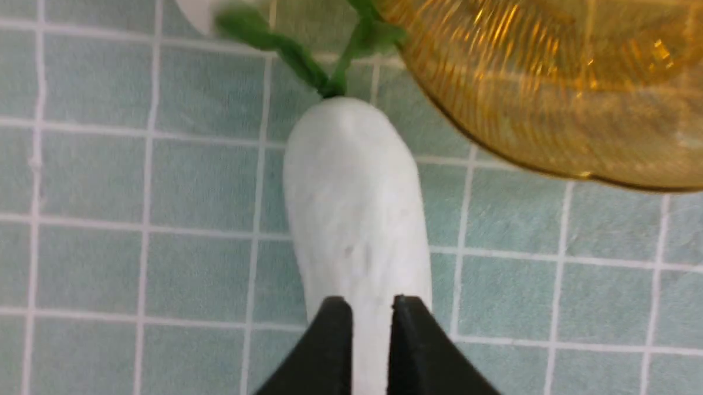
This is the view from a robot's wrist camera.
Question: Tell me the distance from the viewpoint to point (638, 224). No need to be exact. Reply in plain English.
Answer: The depth is 25cm.

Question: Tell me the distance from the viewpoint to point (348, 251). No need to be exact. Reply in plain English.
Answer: The depth is 19cm.

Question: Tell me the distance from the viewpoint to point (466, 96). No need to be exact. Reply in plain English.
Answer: The depth is 23cm.

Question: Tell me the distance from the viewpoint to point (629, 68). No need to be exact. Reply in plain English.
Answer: The depth is 24cm.

